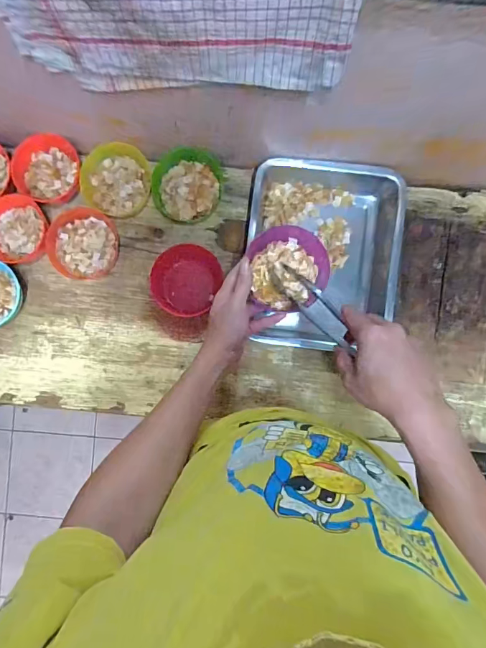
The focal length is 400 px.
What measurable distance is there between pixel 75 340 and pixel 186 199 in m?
0.305

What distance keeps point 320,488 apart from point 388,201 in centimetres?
54.0

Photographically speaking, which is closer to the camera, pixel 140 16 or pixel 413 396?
pixel 413 396

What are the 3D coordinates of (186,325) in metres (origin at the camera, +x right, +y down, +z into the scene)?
(-0.099, 0.008, 0.685)

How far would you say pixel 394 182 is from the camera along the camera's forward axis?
27.44 inches

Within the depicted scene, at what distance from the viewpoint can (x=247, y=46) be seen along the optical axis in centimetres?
47.1

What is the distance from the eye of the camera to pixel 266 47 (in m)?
0.471

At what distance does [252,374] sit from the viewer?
684mm

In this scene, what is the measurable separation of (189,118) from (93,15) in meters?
0.186

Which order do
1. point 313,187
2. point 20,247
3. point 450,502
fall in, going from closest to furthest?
point 450,502 < point 20,247 < point 313,187

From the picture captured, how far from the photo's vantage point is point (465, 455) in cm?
37.4

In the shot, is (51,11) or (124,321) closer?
(51,11)

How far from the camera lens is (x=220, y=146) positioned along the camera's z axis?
660 millimetres

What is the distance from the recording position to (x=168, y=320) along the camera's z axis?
26.84 inches

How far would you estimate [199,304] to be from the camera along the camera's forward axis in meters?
0.684

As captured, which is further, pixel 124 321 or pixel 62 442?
pixel 62 442

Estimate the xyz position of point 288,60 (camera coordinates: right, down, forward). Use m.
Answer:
(0.046, -0.283, 0.482)

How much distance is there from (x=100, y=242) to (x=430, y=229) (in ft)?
1.831

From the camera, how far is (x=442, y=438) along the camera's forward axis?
1.227 ft

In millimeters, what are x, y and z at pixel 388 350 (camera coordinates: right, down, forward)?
(141, 29, 409)

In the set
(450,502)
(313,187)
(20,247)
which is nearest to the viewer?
(450,502)

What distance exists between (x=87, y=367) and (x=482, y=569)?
1.949ft

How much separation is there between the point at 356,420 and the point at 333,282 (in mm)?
233
